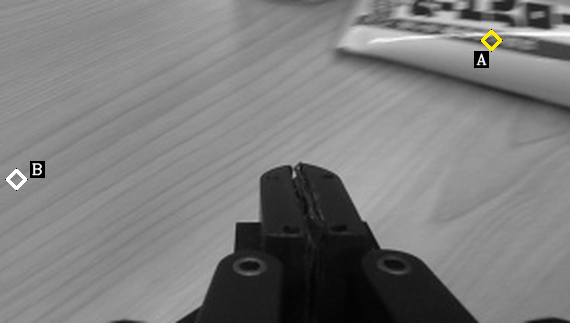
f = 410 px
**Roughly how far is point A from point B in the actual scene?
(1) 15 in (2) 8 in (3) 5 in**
(2)

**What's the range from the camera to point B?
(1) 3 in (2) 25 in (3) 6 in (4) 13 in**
(3)

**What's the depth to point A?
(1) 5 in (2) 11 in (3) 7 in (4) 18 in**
(3)

